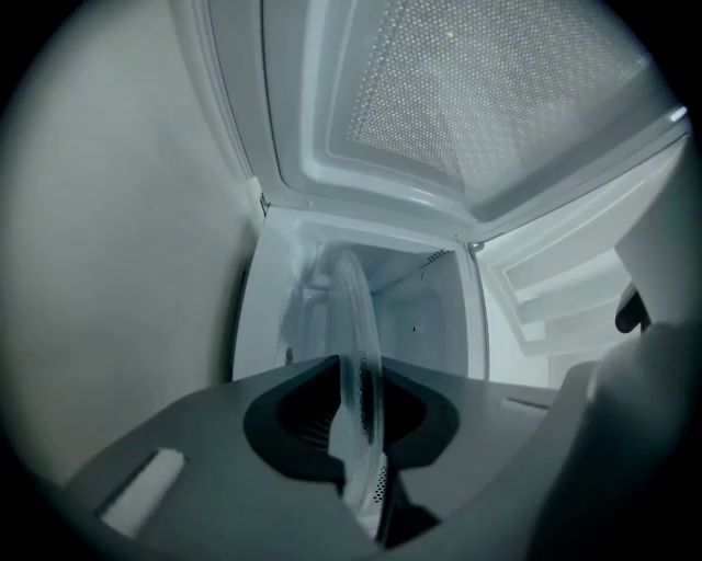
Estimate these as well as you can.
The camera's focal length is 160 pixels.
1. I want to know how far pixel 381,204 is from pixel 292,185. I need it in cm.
6.7 centimeters
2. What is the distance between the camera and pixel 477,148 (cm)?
6.7 centimeters
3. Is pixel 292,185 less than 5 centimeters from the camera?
no
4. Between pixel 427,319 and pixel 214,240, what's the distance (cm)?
25.4 centimeters
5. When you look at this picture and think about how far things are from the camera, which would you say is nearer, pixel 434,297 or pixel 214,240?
pixel 214,240
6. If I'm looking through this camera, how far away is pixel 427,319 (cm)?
22.0 centimeters
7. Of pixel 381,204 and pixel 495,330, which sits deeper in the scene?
pixel 495,330
